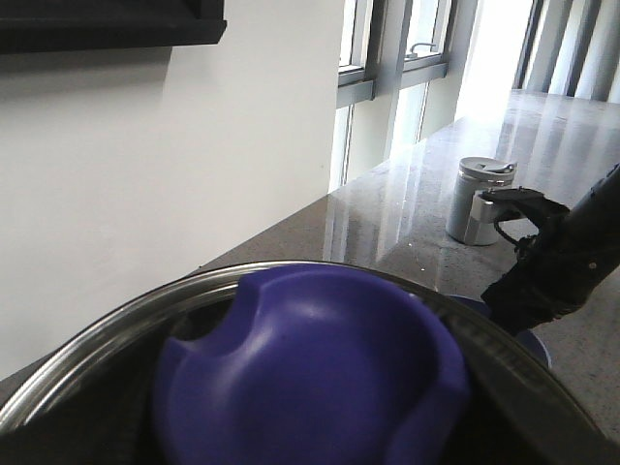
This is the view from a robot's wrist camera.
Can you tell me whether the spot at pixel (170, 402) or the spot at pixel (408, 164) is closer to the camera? The spot at pixel (170, 402).
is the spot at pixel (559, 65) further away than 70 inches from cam Yes.
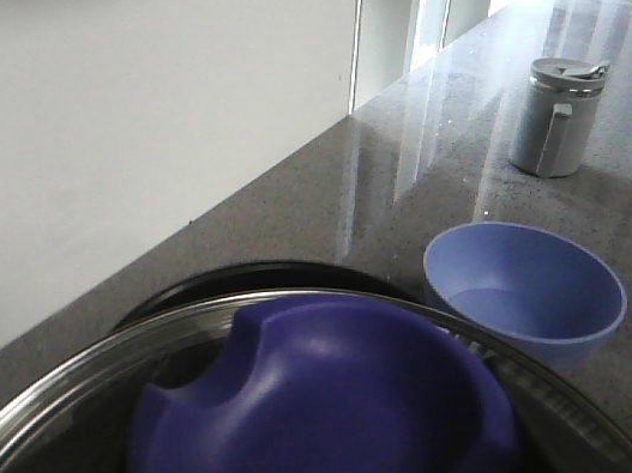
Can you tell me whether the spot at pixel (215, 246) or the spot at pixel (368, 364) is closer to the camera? The spot at pixel (368, 364).
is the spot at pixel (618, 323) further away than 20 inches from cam No.
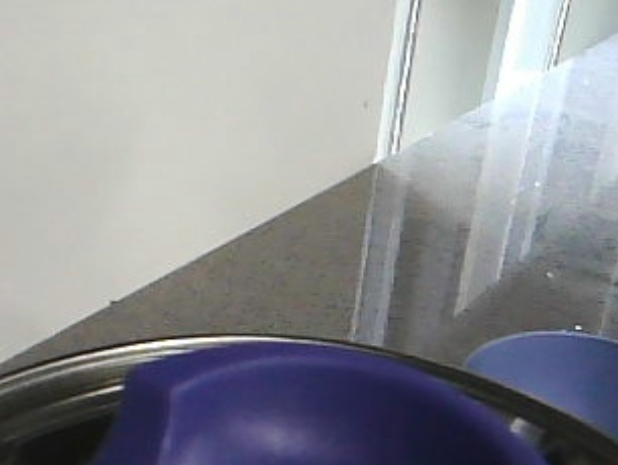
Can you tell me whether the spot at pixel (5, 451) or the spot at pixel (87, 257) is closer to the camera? The spot at pixel (5, 451).
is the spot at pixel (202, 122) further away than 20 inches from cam Yes.
